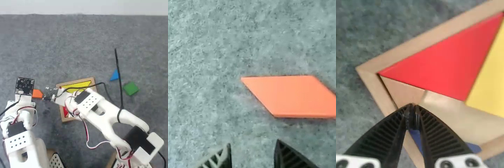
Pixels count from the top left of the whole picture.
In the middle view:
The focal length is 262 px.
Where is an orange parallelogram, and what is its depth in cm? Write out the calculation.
Position in the image: (298, 96)
Edge pixels: (298, 118), (298, 75)
Span in pixels = 118 − 75 = 43 px
Actual span ≈ 2.5 cm
Depth = focal length × actual span / span in pixels = 262 × 2.5 / 43 = 15.2 cm
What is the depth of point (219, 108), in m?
0.17
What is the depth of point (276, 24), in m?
0.17
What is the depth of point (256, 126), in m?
0.16
